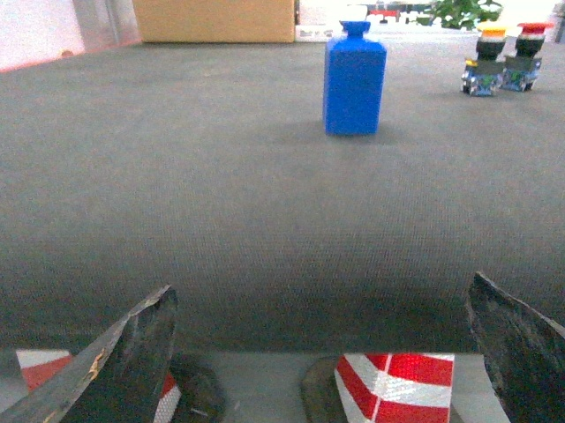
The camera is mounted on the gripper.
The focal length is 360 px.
farther from camera: the spot at column 197, row 181 or the spot at column 28, row 313?
spot at column 197, row 181
How far apart, point to point, are the spot at column 344, row 70 and the spot at column 377, row 385? Use m. Just the number.
0.580
Give me the depth of the spot at column 365, row 382. Use m. Just the number.
0.687
Need to know how much deeper the spot at column 344, row 70 is than the spot at column 271, row 279. Use m. Just the number.
0.106
Depth comparison between the spot at column 279, row 233 and the spot at column 377, row 385: which is farther?
spot at column 377, row 385
Next, the distance between the spot at column 279, row 233 and the spot at column 28, row 313. Use m. Just the number.
0.137
